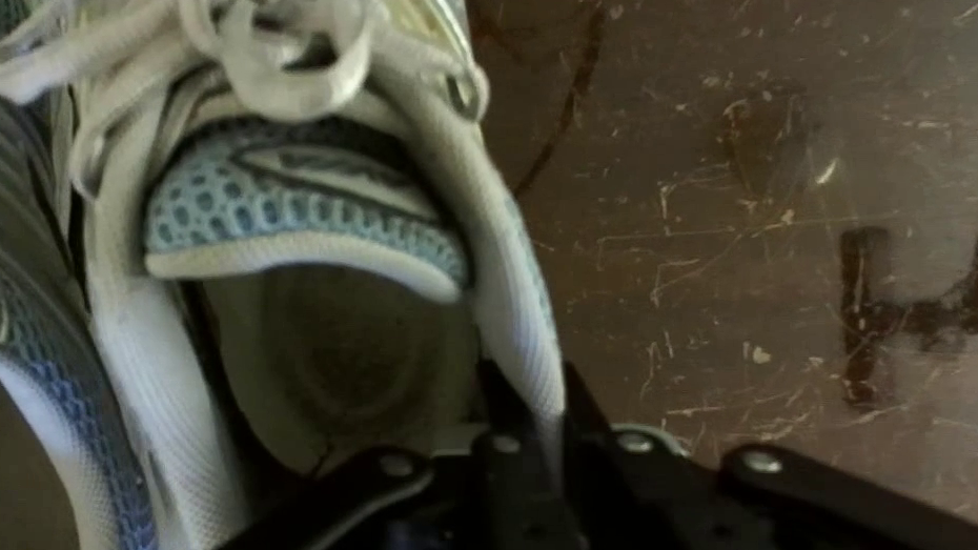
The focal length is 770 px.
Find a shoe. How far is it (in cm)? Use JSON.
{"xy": [259, 54], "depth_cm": 11.6}
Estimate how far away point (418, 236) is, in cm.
12.9
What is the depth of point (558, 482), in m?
0.134
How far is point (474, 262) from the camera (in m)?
0.137
